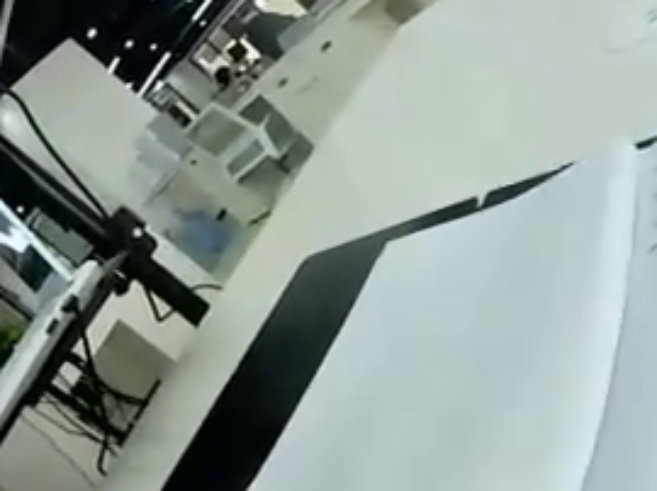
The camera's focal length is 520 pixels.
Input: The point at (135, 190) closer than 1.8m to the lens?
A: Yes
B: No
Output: B: No
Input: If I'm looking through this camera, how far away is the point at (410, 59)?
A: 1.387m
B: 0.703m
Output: B: 0.703m
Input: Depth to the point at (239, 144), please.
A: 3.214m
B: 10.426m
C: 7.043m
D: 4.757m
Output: A: 3.214m
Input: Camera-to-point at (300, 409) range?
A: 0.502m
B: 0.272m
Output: B: 0.272m
